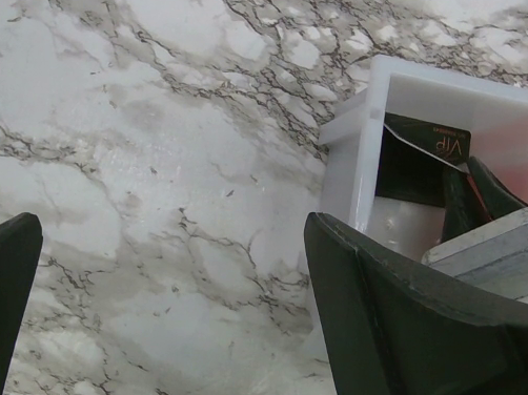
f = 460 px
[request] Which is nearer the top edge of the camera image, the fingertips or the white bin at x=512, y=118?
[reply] the white bin at x=512, y=118
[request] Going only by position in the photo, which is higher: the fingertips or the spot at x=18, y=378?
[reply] the fingertips
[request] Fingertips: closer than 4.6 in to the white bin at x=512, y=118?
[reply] nope
